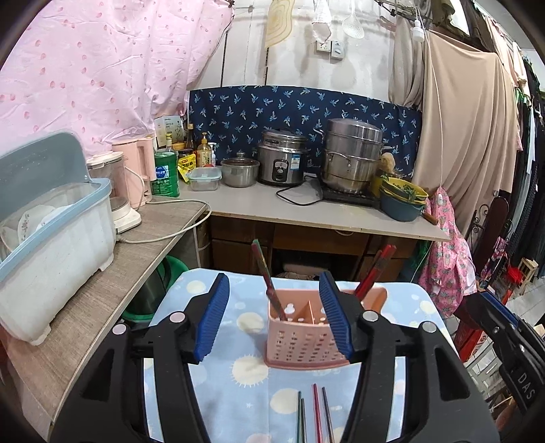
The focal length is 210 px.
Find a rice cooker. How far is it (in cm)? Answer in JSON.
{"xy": [282, 151], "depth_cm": 92.8}
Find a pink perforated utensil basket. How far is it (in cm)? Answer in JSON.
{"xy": [301, 342], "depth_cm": 25.7}
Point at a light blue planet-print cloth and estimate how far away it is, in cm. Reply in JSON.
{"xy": [247, 400], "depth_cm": 23.7}
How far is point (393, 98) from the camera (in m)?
1.024
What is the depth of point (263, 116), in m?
1.106
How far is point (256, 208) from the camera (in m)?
0.780
